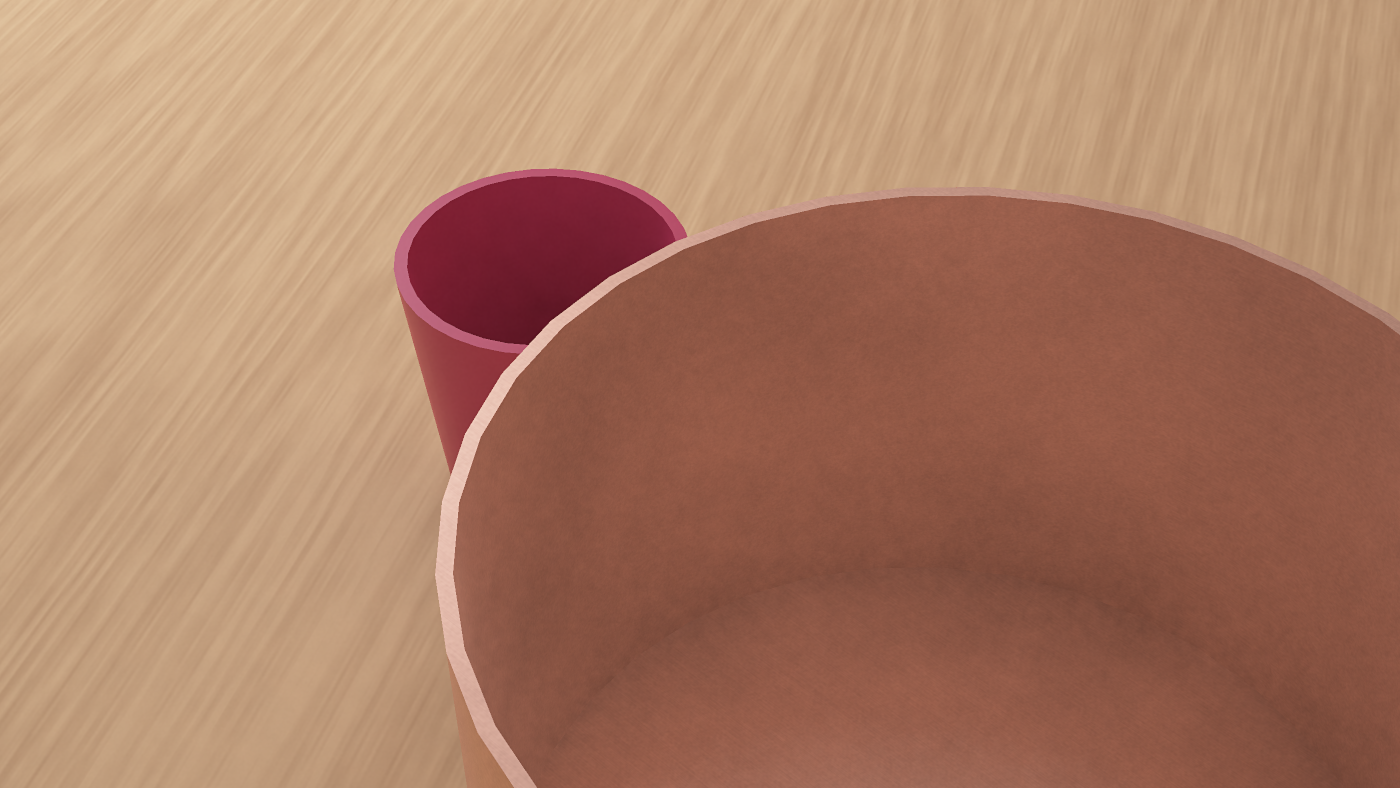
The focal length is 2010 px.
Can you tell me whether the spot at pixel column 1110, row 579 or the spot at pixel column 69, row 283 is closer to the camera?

the spot at pixel column 1110, row 579

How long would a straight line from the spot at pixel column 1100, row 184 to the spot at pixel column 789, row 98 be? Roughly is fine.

About 4 inches, straight-line.

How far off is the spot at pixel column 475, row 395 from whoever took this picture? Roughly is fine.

About 18 inches.

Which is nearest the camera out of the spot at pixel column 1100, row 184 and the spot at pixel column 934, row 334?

I'd say the spot at pixel column 934, row 334.

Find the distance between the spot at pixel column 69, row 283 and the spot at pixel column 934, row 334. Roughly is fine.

11 inches or so.

